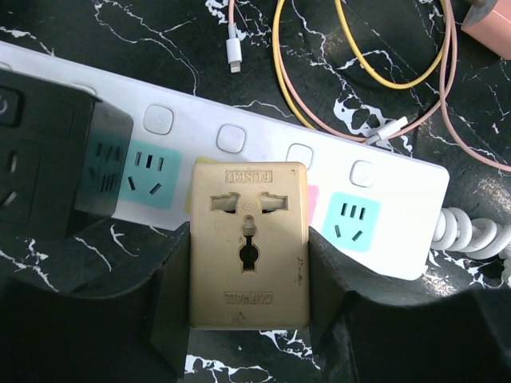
If the beige adapter at (249, 258) were turned to face the white power strip, would it be facing to the right or left in the photo? Answer: Right
A curtain is raised over the photo from its bottom edge. Which of the black cube adapter at (65, 139) or the beige adapter at (249, 258) gets covered first? Answer: The beige adapter
If the camera image is displayed rotated a half-turn, which side, left or right, would the beige adapter at (249, 258) be on relative to the white power strip? Answer: Right
In a re-render with exponential distance fog, which would show stronger contrast, the black cube adapter at (65, 139) or the white power strip? Answer: The black cube adapter
Compared with the white power strip, does the beige adapter at (249, 258) need the focus ring turned more toward infinity? Answer: No
In a list sorted by decreasing x-coordinate, would an object exactly at the image centre come before or after the black cube adapter at (65, 139)? Answer: Before
